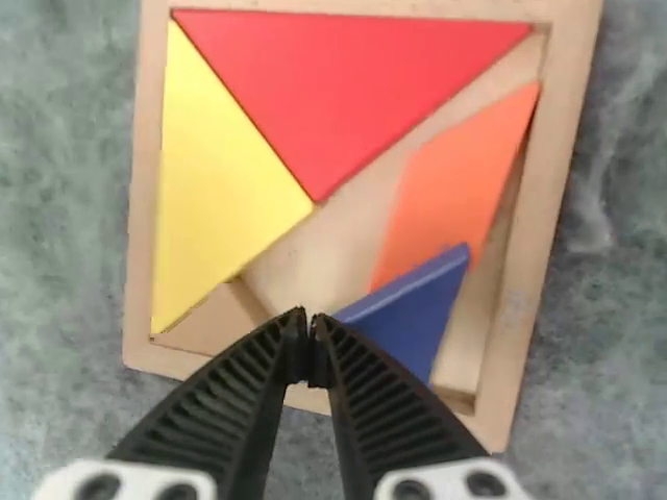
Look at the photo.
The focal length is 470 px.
Query: At what distance from the camera does the large yellow triangle near (214, 199) appear in meters? Digits only.
Result: 0.139
Query: What depth would a depth sensor at the camera report for the square wooden tray near (541, 207) in meters? Digits only.
Result: 0.118
Query: distance camera the blue triangle near (412, 306)
I need it in meters. Digits only.
Result: 0.120
Query: the depth at the orange parallelogram near (460, 181) in meters? Digits only.
Result: 0.121
Query: Quick one: depth of the large red triangle near (345, 89) in meters? Digits only.
Result: 0.124
Query: For this image, determine the depth of pixel (126, 23). I need it in meters. Digits only.
Result: 0.148
Query: how far away is pixel (608, 351) from the camera in this shot
I need it in meters. Digits only.
Result: 0.126
